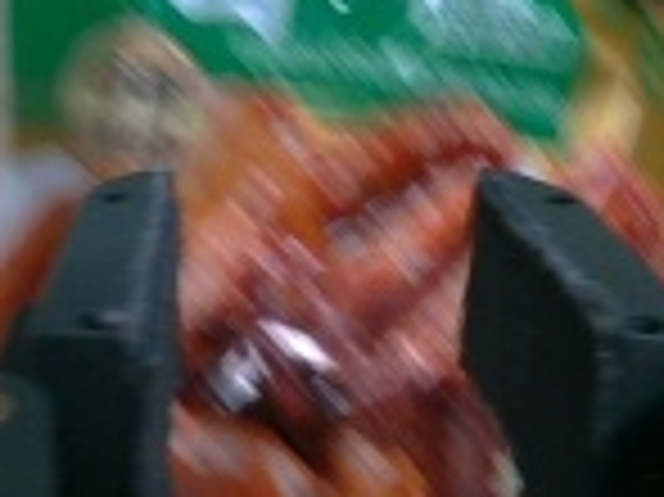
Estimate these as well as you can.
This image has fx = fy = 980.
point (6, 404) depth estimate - 7 cm
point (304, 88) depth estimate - 17 cm
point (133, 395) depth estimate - 7 cm
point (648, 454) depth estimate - 8 cm
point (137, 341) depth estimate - 8 cm
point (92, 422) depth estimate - 7 cm
